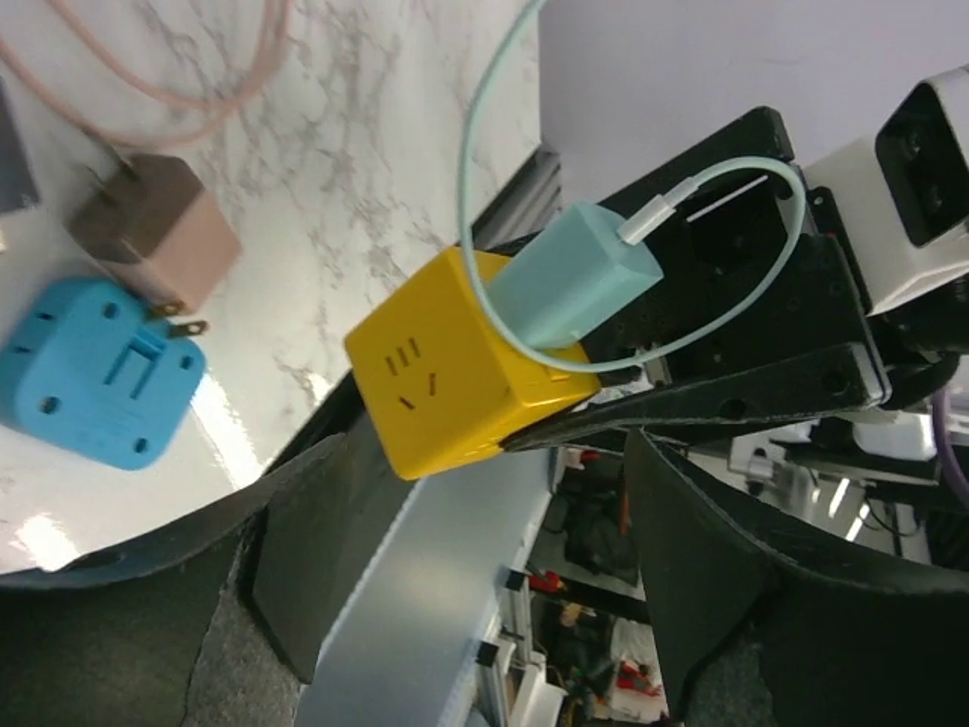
1. Looking down the gripper's axis, how far ahead of the tips is the teal plug?
1: 0.10m
2: 0.31m
3: 0.17m
4: 0.05m
4: 0.05m
2. Where along the depth axis is the yellow cube socket, counting from the camera?
1: 0.13m
2: 0.19m
2: 0.19m
3. how far left-right is the teal plug relative to the hand
1: left 0.03m
2: right 0.03m
2: right 0.03m
4. In this picture, the yellow cube socket is left of the gripper or right?
1: left
2: right
1: left
